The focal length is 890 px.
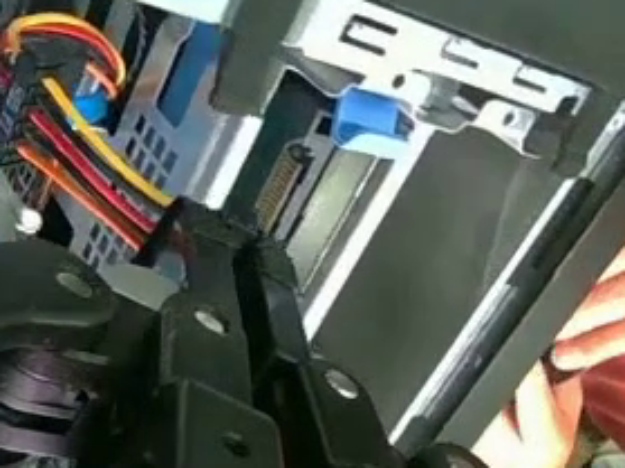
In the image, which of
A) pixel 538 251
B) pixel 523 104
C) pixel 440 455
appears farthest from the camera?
pixel 538 251

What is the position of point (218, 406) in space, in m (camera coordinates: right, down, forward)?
(-0.010, 0.018, 0.094)

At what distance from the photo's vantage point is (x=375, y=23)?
0.17 metres

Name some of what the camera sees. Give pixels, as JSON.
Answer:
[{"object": "coloured power wires", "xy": [63, 97]}]

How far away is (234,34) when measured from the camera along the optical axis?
0.498 feet

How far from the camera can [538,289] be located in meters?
0.23

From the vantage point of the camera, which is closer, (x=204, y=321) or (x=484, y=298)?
(x=204, y=321)

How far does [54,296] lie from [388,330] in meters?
0.18

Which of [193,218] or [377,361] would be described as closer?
[193,218]

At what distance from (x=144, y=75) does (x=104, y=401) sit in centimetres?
13.5

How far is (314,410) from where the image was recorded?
0.385 ft

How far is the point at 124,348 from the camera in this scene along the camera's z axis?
112 millimetres

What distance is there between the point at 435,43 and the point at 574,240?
0.08 metres

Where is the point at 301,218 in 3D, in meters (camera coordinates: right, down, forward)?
(-0.003, -0.003, 0.205)

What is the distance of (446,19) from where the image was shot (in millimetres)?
168

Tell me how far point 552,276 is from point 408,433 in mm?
58

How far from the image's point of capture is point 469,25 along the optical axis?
0.17 meters

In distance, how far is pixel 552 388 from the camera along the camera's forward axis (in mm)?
532
